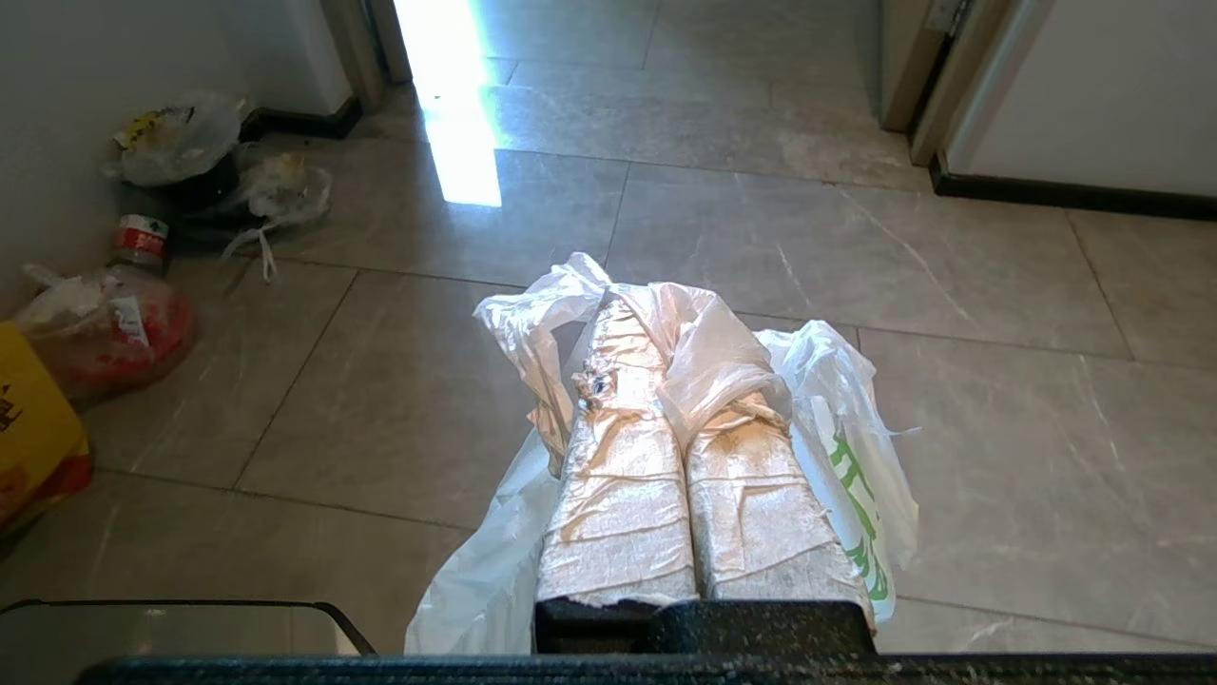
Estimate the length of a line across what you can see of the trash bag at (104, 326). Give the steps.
Actual size ≈ 17.5 cm
Endpoints: (103, 270), (107, 393)
Size in pixels = sqrt((107 - 103)^2 + (393 - 270)^2) = 123 px
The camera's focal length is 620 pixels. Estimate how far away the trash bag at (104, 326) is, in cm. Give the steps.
Distance = focal length * actual size / size in pixels = 620 * 17.5 / 123 = 88.2 cm
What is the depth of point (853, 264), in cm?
106.2
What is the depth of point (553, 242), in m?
1.099
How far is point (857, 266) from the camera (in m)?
1.058
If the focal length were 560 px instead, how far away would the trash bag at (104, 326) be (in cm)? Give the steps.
Distance = focal length * actual size / size in pixels = 560 * 17.5 / 123 = 79.7 cm
